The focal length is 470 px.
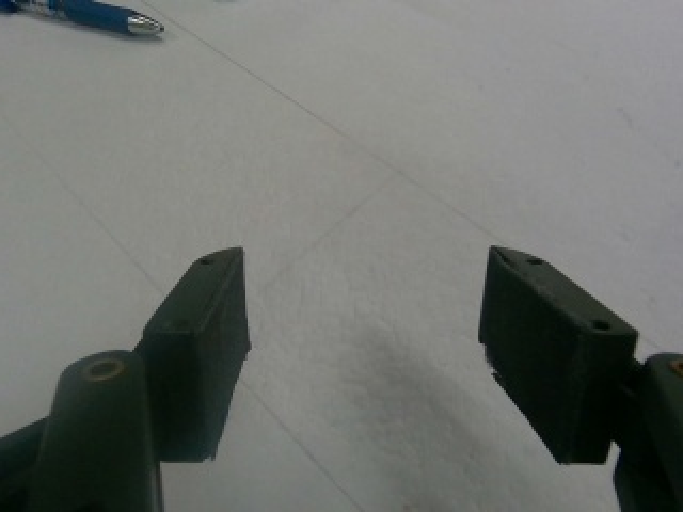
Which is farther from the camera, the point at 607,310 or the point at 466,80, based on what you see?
the point at 466,80

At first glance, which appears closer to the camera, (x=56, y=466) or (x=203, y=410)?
(x=56, y=466)

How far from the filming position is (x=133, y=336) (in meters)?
0.14

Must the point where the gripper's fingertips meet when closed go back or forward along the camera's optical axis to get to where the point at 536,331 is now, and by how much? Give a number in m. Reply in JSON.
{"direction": "back", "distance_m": 0.031}

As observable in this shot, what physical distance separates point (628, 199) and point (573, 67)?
7.3 cm

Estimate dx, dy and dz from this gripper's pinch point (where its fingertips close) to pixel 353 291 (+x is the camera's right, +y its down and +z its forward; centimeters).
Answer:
(-0.1, 0.5, 3.9)

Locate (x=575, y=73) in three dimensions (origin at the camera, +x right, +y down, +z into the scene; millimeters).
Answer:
(102, -79, 205)

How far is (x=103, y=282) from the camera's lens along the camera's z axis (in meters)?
0.15

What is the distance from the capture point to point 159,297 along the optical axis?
0.493 feet

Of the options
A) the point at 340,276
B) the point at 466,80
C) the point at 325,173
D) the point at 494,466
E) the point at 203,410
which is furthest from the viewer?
the point at 466,80

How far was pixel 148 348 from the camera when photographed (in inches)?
2.65

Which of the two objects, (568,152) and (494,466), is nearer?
(494,466)

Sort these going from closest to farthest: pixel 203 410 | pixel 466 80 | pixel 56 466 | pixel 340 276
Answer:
pixel 56 466 < pixel 203 410 < pixel 340 276 < pixel 466 80

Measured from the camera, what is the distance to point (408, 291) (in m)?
0.15

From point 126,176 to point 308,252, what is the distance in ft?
0.26

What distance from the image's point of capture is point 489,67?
0.21m

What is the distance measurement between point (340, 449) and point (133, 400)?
8.1cm

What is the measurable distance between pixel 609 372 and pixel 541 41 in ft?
0.64

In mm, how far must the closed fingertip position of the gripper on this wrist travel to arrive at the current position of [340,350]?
37

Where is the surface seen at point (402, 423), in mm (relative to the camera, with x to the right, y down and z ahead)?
(17, 47, 130)

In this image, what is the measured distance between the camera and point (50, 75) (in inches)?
8.24

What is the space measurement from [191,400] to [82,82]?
196mm

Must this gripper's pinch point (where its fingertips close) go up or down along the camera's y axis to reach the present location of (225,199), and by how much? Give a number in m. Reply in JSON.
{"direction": "up", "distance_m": 0.027}

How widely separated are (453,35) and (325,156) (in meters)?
0.10

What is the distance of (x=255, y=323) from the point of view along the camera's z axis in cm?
14.6

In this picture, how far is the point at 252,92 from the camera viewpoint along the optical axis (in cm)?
20.1

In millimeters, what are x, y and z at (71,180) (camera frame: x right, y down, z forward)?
(-106, -30, 177)
